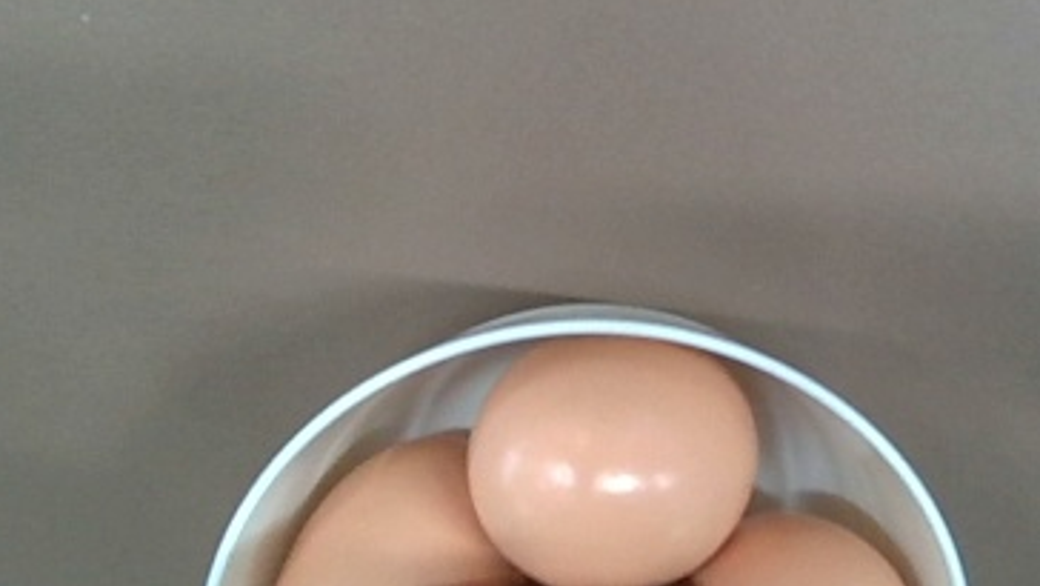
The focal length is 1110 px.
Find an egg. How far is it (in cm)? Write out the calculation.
Position in the image: (612, 447)
Edges: (470, 465), (755, 465)
Apparent size = 755 - 470 = 285 px
True size ~ 4.3 cm
Distance from the camera = focal length * true size / apparent size = 1110 * 4.3 / 285 = 16.7 cm
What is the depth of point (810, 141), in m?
0.194
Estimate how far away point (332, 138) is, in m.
0.190
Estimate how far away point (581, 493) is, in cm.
15.6
